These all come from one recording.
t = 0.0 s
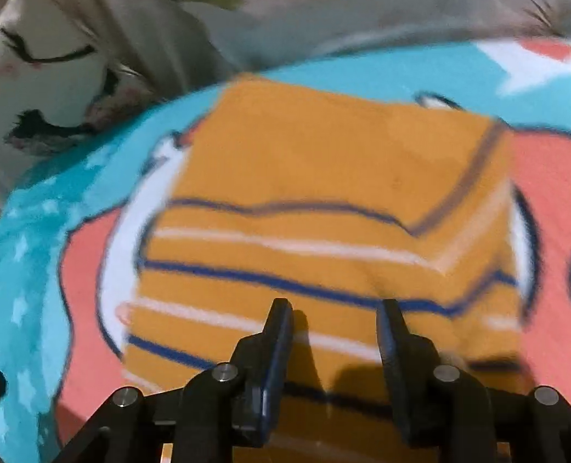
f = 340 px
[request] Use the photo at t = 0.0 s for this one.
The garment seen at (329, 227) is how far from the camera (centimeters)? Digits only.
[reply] 14.6
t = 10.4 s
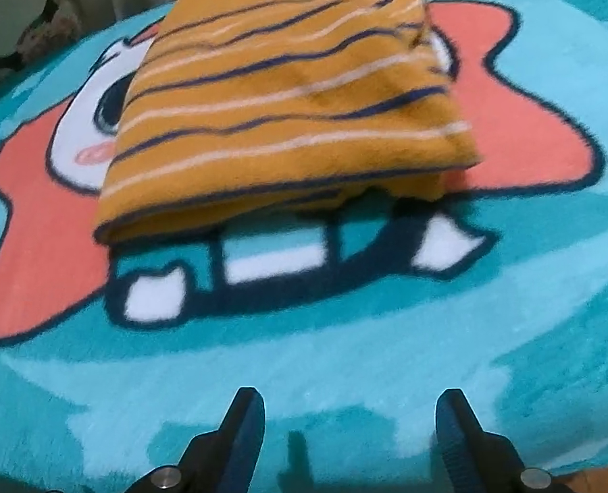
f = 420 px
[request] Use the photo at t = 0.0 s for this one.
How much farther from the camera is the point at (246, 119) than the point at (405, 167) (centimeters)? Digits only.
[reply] 7.6
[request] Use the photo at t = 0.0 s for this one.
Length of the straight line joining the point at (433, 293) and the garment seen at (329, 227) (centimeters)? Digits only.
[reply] 5.3
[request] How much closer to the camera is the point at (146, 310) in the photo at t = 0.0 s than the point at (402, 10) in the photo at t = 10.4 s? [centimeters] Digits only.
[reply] 8.9
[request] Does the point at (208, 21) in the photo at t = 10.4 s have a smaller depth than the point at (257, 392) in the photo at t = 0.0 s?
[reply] no
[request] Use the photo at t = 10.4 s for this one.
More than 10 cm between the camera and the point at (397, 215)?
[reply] yes
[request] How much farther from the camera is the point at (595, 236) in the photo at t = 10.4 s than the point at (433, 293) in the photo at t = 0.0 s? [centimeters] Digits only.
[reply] 6.4
